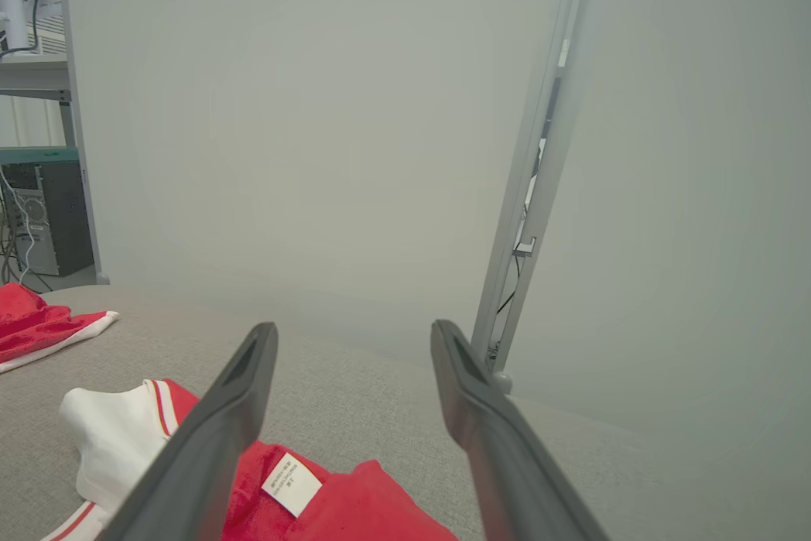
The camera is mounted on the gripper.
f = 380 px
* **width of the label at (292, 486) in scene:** 28 millimetres
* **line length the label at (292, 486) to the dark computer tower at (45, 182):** 1566 millimetres
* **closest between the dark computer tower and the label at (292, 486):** The label
